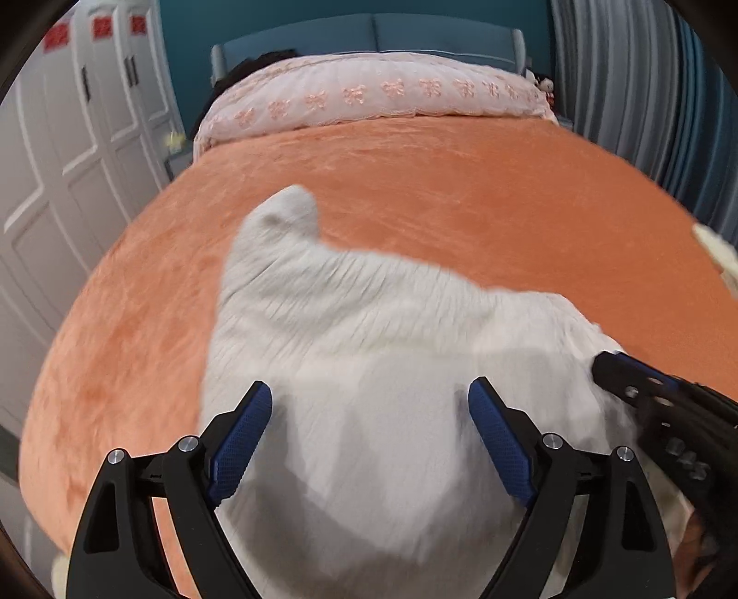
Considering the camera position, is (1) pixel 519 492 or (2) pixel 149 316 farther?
(2) pixel 149 316

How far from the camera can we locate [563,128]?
96.9 cm

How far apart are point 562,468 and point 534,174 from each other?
62.8cm

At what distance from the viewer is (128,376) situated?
23.3 cm

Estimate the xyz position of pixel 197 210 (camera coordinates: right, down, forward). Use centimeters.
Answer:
(-36.7, -20.9, 50.0)

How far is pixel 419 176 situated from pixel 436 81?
0.763 meters

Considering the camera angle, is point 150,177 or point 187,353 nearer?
point 187,353

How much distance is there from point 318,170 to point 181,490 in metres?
0.614

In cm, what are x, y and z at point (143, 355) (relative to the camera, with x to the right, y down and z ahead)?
(-26.6, 5.4, 25.3)

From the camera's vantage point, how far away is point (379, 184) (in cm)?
46.7

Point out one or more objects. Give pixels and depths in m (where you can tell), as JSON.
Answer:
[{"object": "pale grey garment", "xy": [369, 349]}, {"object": "pink quilt", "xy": [369, 91], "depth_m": 0.854}, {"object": "orange bed", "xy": [461, 193], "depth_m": 0.430}]

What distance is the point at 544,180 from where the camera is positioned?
47.4cm

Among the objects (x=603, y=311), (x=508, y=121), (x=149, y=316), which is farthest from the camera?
(x=508, y=121)

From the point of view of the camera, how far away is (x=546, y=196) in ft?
1.395

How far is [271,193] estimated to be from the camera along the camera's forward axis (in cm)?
49.3

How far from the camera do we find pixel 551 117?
104.7cm

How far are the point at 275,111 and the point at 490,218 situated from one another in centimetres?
100.7

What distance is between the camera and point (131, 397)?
215 mm
